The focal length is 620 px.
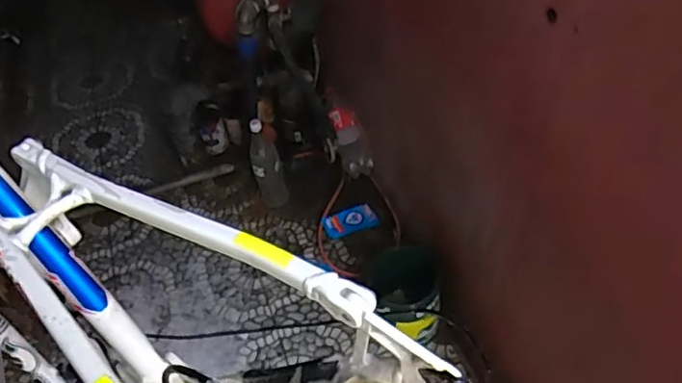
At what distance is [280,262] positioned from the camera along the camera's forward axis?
0.464 metres

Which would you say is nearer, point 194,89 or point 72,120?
point 194,89

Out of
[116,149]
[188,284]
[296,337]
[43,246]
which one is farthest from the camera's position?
[116,149]

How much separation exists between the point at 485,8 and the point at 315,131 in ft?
3.726

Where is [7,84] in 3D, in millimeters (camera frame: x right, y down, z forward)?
(-1225, -394, 2273)

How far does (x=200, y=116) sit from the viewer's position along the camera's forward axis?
6.433ft

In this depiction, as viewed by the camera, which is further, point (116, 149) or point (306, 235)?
point (116, 149)

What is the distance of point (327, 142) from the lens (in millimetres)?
1704

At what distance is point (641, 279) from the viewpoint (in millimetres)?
767

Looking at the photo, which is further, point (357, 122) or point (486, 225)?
point (357, 122)

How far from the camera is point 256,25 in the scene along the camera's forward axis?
1.541 meters

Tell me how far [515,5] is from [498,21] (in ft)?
0.153

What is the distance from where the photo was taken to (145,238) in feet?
6.006

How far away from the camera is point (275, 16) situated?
153.2cm

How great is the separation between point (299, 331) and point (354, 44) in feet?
2.387

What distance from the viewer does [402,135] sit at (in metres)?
1.471

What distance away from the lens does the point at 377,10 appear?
1.306 metres

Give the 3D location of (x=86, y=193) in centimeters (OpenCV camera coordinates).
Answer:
(-22.2, 0.2, 53.9)

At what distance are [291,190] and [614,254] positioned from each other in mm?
1190

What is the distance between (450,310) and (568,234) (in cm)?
59.2

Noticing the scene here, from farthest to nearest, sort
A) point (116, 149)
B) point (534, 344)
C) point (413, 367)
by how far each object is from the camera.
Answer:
1. point (116, 149)
2. point (534, 344)
3. point (413, 367)

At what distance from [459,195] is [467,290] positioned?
23.3cm

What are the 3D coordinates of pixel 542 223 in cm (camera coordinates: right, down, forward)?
(30.1, 4.8, 92.5)
